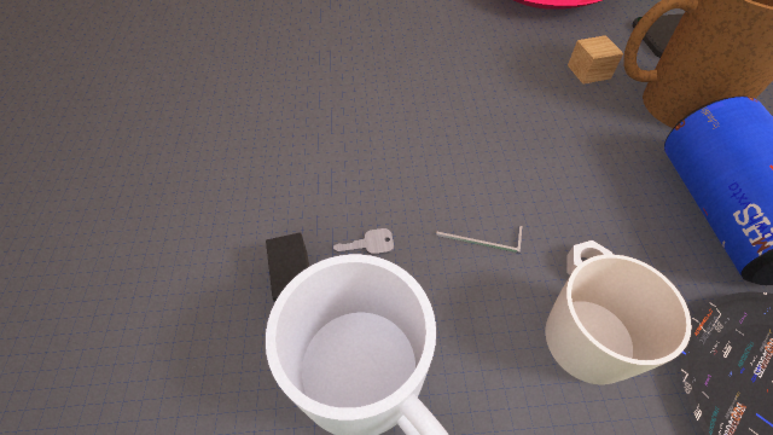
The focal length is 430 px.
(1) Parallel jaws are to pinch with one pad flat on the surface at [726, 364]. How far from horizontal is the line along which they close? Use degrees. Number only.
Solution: 90
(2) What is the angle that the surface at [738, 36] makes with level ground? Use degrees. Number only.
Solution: 89
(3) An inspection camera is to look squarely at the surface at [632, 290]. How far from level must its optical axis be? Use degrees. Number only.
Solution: 4
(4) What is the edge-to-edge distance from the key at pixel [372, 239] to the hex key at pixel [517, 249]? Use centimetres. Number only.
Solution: 3.2
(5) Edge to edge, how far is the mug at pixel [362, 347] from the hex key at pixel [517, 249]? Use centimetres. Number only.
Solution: 6.9
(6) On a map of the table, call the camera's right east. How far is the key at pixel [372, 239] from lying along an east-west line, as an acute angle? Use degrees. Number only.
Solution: 9
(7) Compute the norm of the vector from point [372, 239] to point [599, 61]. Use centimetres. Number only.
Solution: 27.6
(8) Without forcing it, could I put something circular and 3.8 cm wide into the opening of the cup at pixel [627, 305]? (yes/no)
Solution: yes
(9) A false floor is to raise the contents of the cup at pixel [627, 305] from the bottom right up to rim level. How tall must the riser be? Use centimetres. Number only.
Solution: 5.1
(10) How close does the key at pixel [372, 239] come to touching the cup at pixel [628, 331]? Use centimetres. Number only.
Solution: 11.2
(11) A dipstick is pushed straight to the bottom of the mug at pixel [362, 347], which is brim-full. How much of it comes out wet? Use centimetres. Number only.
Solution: 6.3
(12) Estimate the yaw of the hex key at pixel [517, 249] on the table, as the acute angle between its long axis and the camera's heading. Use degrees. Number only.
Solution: 75
